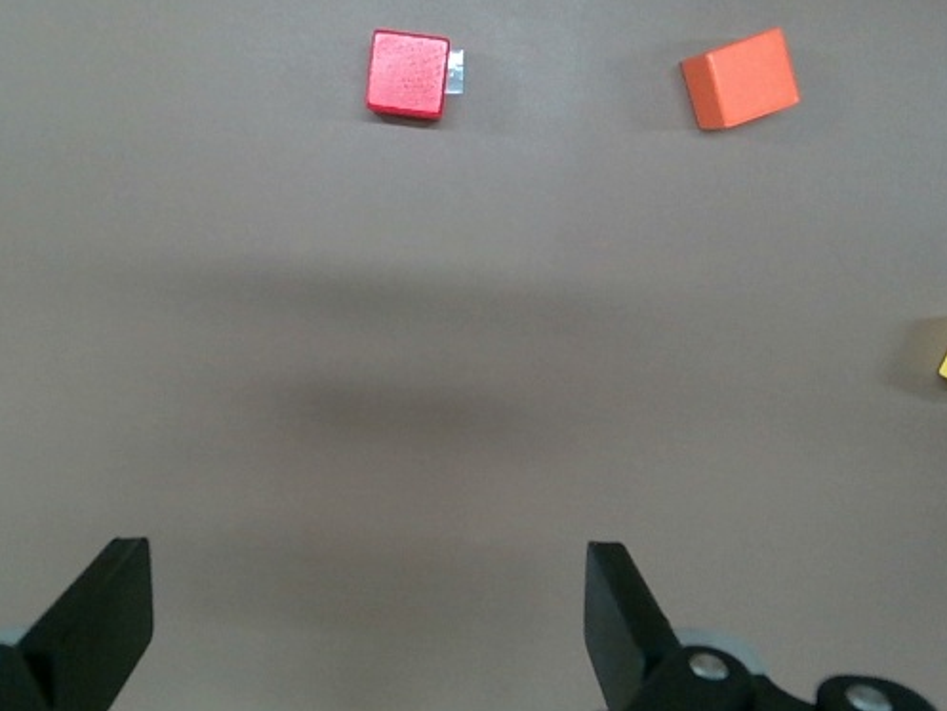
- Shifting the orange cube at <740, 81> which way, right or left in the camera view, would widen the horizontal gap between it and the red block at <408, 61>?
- right
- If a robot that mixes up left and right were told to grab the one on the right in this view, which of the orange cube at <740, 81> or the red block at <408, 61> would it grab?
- the red block
